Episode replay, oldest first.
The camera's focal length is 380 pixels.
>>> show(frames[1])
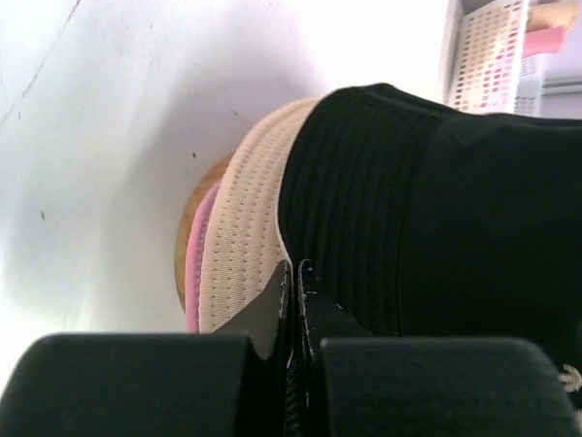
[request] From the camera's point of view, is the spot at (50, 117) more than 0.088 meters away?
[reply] Yes
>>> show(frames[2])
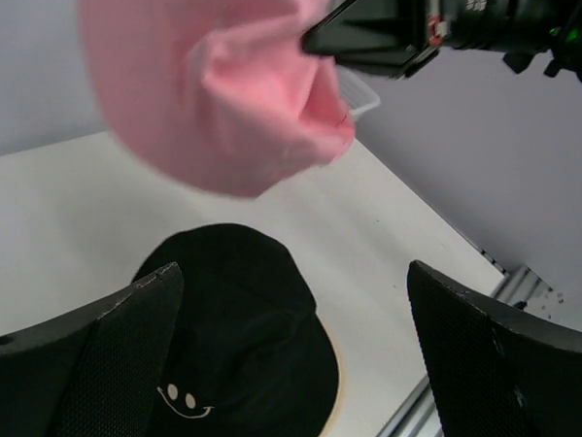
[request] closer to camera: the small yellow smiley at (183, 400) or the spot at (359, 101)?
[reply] The small yellow smiley at (183, 400)
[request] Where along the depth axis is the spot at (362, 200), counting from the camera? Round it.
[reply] 0.83 meters
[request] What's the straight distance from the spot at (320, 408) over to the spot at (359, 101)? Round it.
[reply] 0.75 meters
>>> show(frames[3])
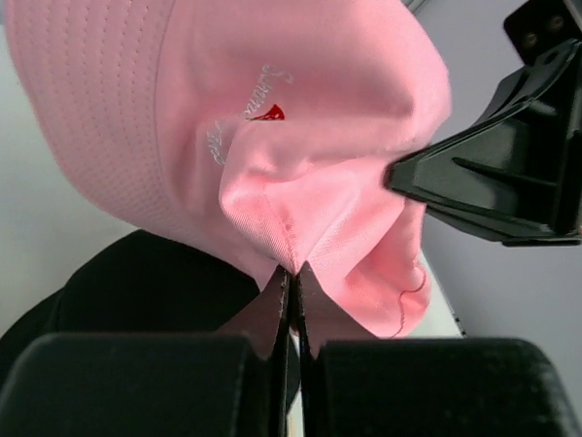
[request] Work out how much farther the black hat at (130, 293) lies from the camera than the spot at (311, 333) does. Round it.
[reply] 0.15 meters
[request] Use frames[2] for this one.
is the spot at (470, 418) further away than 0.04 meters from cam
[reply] Yes
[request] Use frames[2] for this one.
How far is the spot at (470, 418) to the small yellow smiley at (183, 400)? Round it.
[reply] 0.28 meters
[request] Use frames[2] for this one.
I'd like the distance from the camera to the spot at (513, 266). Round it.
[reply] 0.86 meters
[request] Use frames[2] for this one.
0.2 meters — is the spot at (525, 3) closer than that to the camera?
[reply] No
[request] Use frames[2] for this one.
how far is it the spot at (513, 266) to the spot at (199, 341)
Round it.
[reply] 0.81 meters
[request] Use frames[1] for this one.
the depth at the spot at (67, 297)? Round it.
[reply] 0.18 meters
